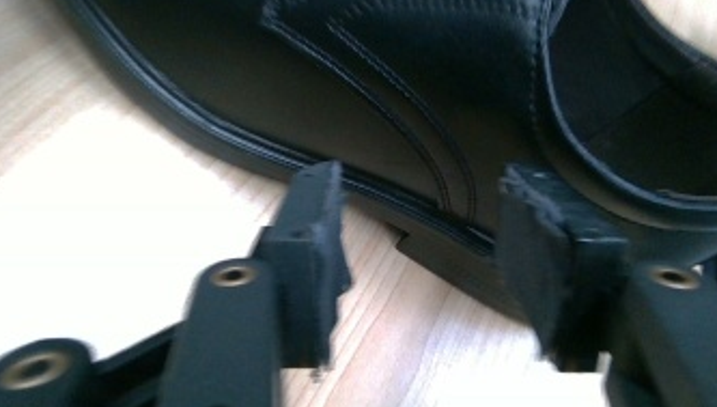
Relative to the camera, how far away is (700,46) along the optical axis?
1.104ft

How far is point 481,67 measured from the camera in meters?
0.122

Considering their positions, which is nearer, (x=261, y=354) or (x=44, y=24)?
(x=261, y=354)

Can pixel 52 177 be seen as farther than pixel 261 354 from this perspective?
Yes

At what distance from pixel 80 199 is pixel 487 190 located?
12.4 centimetres

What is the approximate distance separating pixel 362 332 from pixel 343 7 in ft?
0.343

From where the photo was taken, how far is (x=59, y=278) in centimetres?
13.7

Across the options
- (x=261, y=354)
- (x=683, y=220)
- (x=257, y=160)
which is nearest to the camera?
(x=261, y=354)

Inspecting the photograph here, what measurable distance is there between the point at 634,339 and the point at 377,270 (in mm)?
110

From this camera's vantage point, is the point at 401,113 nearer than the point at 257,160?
Yes

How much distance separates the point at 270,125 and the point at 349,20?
0.155 feet

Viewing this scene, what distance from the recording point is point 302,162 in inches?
6.38

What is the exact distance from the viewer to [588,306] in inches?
3.12

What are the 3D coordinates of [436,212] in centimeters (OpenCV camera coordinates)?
(2.7, 0.3, 15.9)

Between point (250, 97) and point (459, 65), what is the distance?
6.9 centimetres

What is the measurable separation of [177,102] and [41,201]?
5.0 centimetres

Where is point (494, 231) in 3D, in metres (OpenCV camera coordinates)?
(0.044, 0.009, 0.150)

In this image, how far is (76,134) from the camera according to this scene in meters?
0.154

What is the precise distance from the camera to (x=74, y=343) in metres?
0.063

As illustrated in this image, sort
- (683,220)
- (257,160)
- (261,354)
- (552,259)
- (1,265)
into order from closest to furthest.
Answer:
(261,354) → (552,259) → (683,220) → (1,265) → (257,160)

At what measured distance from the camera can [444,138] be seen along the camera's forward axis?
132 mm

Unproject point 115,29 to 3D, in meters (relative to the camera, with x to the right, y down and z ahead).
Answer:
(-0.079, -0.057, 0.154)

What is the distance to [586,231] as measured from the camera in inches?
3.05
